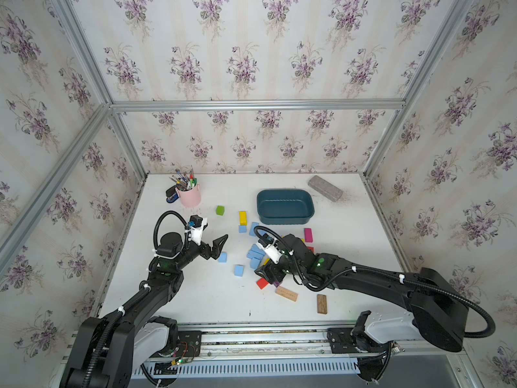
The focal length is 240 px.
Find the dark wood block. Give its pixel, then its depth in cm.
(321, 298), 82.7 cm
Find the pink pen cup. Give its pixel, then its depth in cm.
(191, 198), 103.3 cm
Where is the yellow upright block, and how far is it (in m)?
(242, 215), 1.050 m
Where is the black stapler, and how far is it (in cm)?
(172, 194), 108.6 cm
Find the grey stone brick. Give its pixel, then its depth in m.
(325, 187), 1.137 m
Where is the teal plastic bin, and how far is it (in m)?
(275, 206), 1.100 m
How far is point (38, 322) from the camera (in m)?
0.647
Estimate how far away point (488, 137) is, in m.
0.676
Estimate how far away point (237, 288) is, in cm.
86.5
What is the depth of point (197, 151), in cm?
116.2
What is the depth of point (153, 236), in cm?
61.1
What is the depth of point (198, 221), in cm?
70.3
